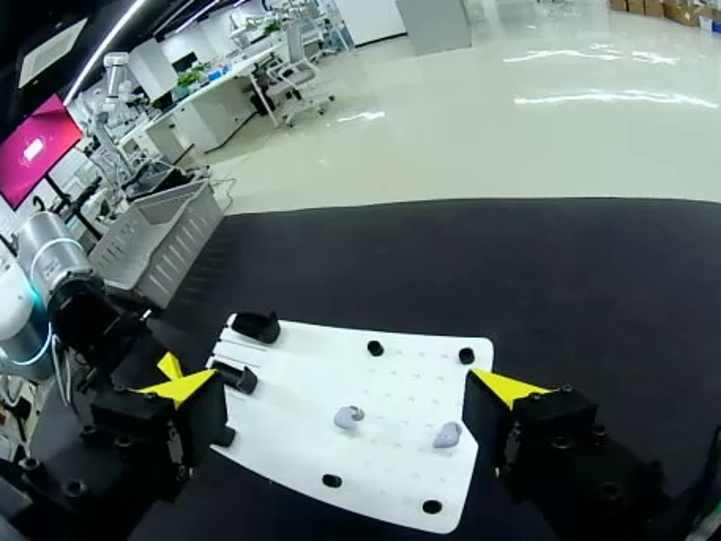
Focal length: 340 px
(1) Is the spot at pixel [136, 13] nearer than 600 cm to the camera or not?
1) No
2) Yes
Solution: 2) Yes
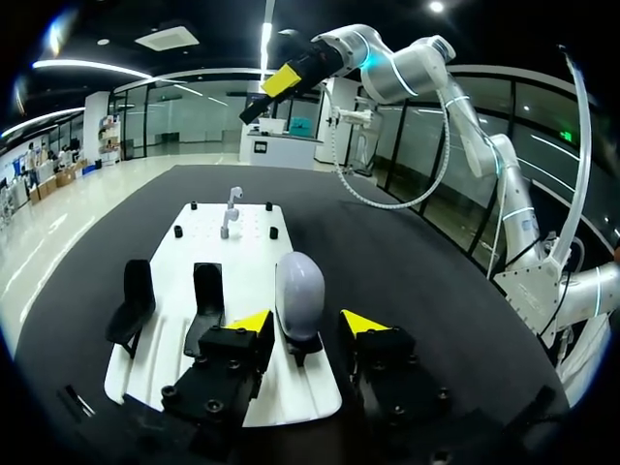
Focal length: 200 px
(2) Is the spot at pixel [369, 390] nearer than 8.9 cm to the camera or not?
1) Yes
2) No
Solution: 1) Yes
